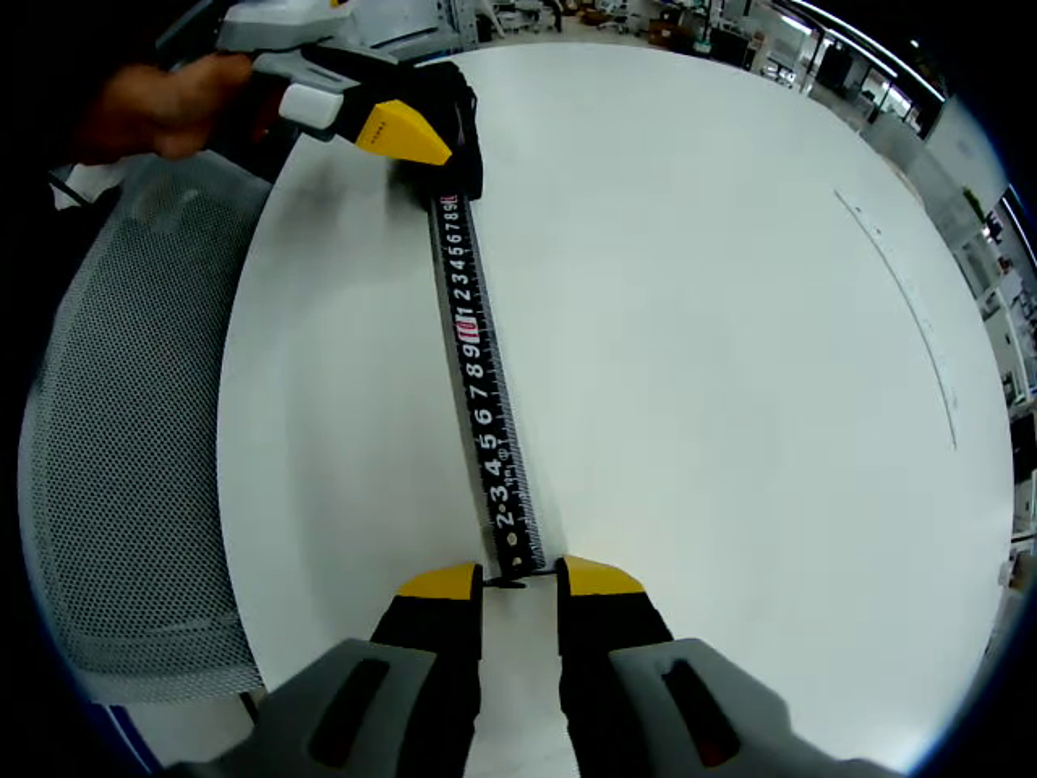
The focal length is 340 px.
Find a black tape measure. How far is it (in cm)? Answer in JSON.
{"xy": [495, 449], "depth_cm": 13.5}
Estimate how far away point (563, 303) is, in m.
0.159
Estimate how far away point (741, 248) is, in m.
0.169
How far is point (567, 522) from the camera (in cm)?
13.1
